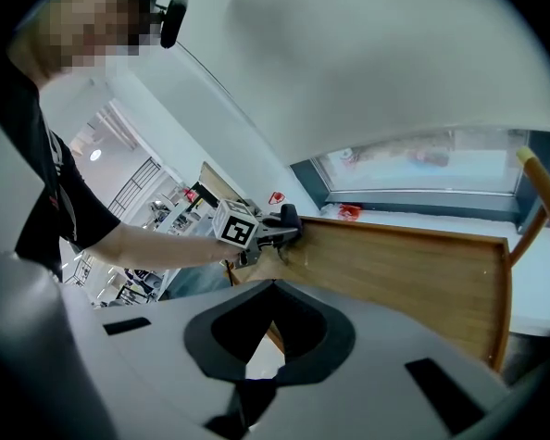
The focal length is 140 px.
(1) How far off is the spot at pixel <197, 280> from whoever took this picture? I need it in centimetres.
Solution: 48.3 centimetres
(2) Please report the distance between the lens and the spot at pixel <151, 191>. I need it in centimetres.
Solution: 499.7 centimetres
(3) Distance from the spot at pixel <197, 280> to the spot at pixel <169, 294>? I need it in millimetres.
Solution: 127 millimetres
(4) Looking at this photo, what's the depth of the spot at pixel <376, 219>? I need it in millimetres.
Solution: 533 millimetres
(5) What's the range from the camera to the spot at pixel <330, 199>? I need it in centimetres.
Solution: 75.9 centimetres
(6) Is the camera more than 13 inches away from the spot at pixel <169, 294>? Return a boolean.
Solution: true
